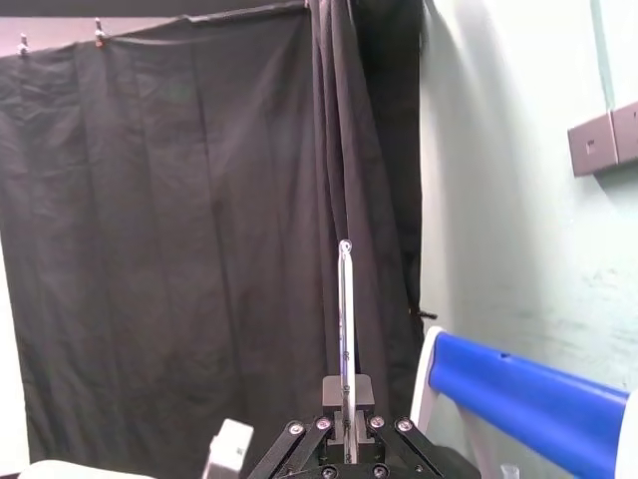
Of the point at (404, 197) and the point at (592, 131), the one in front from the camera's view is the point at (592, 131).
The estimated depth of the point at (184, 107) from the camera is 1.23m.
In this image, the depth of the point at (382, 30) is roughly 1.20m.
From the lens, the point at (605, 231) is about 0.68m away.
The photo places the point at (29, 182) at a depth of 1.23m.
